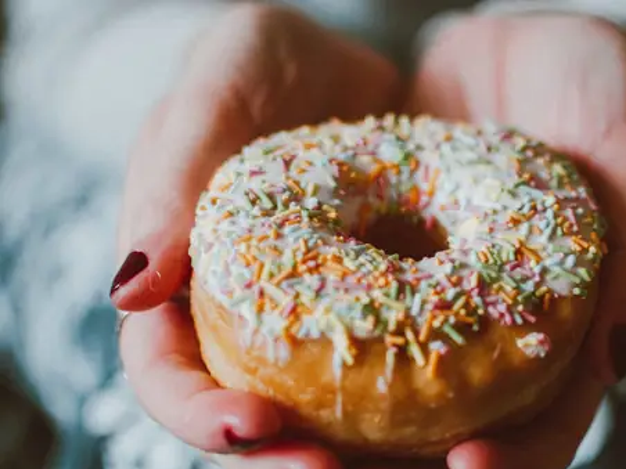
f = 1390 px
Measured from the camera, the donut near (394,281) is 31.4 cm away.
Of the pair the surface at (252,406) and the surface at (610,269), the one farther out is the surface at (610,269).
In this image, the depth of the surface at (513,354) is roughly 31.2 cm.
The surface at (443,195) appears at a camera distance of 35.1 cm.
